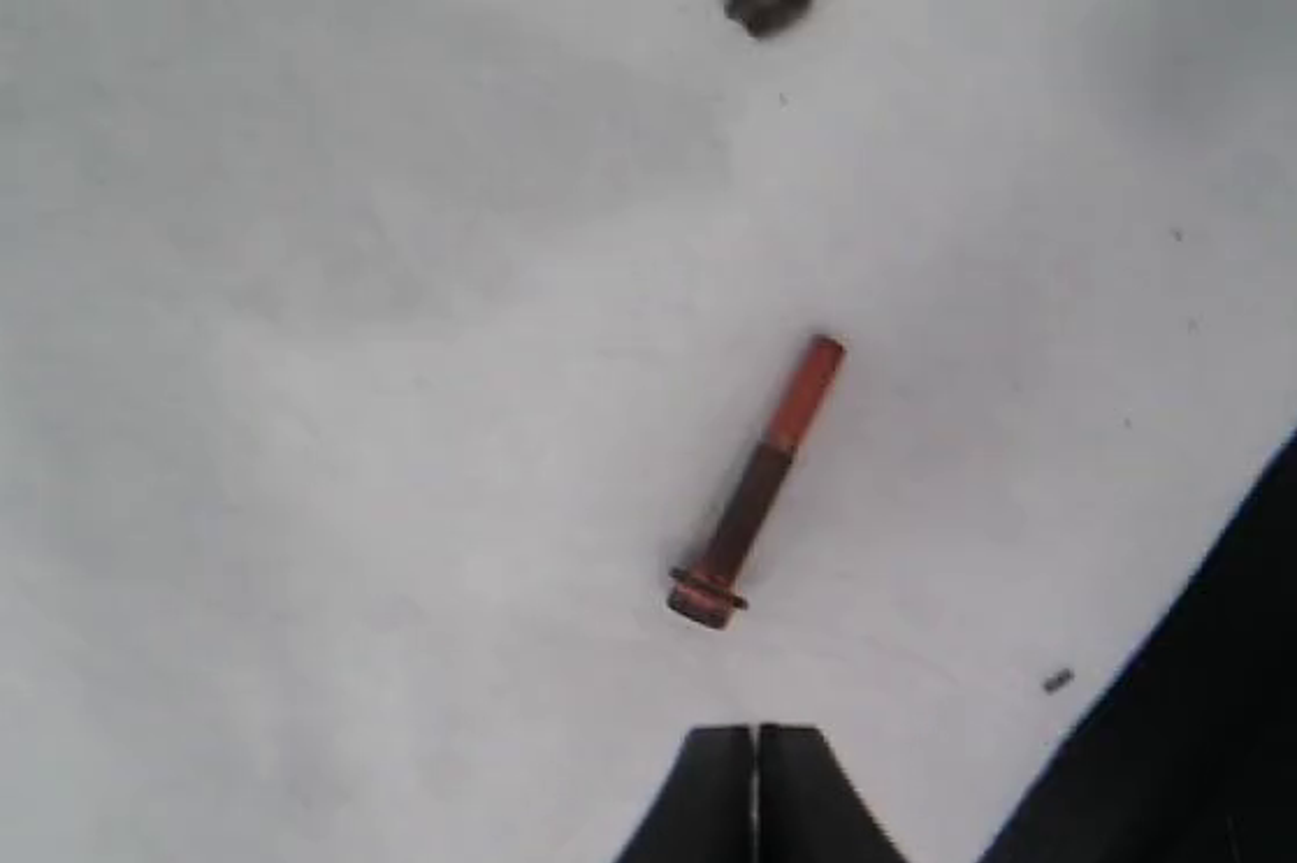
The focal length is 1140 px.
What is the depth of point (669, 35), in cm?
26.7
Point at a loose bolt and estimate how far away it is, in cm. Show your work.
Location: (755, 476)
Edges: (691, 618), (843, 358)
Size in the image = sqrt((843 - 691)^2 + (618 - 358)^2) = 301 px
Physical size: about 7.5 cm
Distance from the camera = focal length * physical size / size in the image = 1140 * 7.5 / 301 = 28.4 cm
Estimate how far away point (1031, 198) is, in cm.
28.7
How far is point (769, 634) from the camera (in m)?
0.297
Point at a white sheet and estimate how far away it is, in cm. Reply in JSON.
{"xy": [351, 465], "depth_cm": 27.3}
